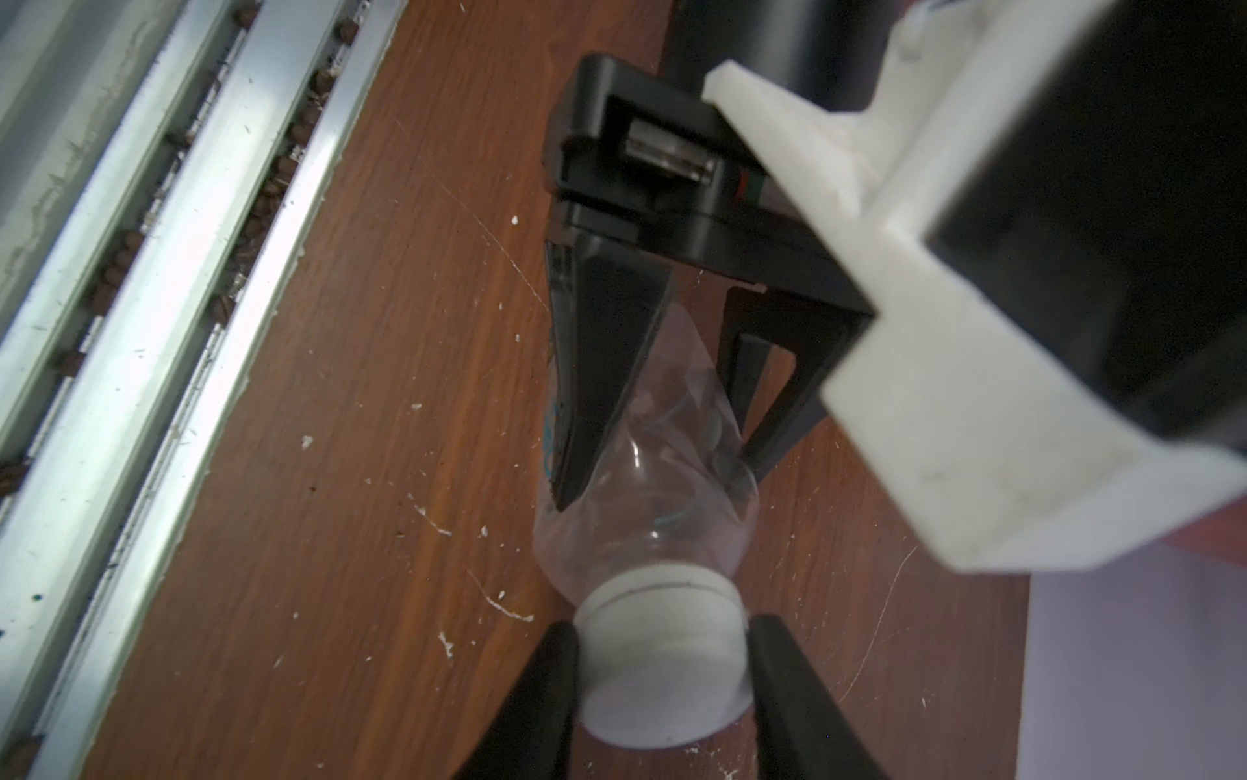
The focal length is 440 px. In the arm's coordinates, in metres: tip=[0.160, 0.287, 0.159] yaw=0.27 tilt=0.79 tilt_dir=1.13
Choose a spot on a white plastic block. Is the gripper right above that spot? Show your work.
White plastic block: at (978, 418)
Going straight down, the gripper lands at: (648, 642)
Error right in the image ≈ -0.002 m
Error up in the image ≈ 0.043 m
Image right, in the arm's axes = (cos(yaw), sin(yaw)) = (cos(0.27), sin(0.27)) = (0.964, 0.267)
Image up, in the arm's axes = (-sin(yaw), cos(yaw)) = (-0.267, 0.964)
Move = error right × image right + error up × image up = -0.002 × (0.964, 0.267) + 0.043 × (-0.267, 0.964) = (-0.013, 0.041) m
New position = tip + move = (0.160, 0.287) + (-0.013, 0.041) = (0.147, 0.328) m
Length of the move = √((-0.013)² + 0.041²) = 0.043 m
Lined up (within 0.02 m)? 0.043 ≥ 0.02, so no
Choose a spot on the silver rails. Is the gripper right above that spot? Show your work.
Silver rails: at (181, 303)
Going straight down, the gripper lands at: (648, 642)
Error right in the image ≈ -0.116 m
Error up in the image ≈ 0.088 m
Image right, in the arm's axes = (cos(yaw), sin(yaw)) = (cos(0.27), sin(0.27)) = (0.964, 0.267)
Image up, in the arm's axes = (-sin(yaw), cos(yaw)) = (-0.267, 0.964)
Move = error right × image right + error up × image up = -0.116 × (0.964, 0.267) + 0.088 × (-0.267, 0.964) = (-0.135, 0.054) m
New position = tip + move = (0.160, 0.287) + (-0.135, 0.054) = (0.025, 0.341) m
Length of the move = √((-0.135)² + 0.054²) = 0.145 m
Lined up (within 0.02 m)? 0.145 ≥ 0.02, so no
